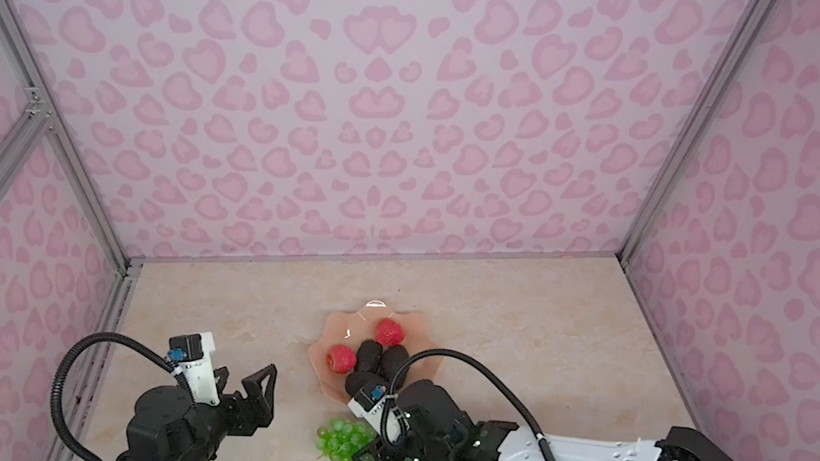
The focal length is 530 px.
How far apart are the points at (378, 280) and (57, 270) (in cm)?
65.6
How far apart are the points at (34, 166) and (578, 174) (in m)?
1.055
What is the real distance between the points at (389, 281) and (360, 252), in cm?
12.1
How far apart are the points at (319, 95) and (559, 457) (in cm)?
74.1
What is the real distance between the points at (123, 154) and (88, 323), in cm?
37.3
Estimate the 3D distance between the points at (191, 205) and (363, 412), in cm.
64.7
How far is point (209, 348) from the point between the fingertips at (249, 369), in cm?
10.5
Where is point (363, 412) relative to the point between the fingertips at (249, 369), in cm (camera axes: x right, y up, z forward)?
16.3, -6.6, 2.4
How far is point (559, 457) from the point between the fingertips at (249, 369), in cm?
41.7
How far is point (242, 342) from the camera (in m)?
1.095
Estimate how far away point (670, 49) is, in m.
0.905
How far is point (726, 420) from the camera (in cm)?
97.0
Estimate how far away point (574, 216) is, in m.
1.184
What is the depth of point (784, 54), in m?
0.822
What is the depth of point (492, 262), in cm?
123.6
